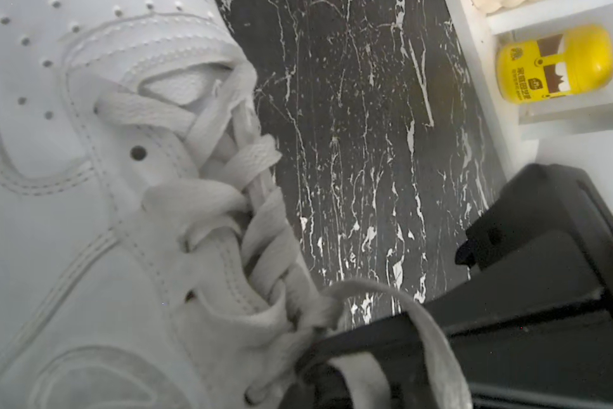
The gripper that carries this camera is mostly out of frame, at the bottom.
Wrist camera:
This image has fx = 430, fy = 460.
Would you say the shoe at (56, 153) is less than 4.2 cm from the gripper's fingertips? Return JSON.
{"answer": false}
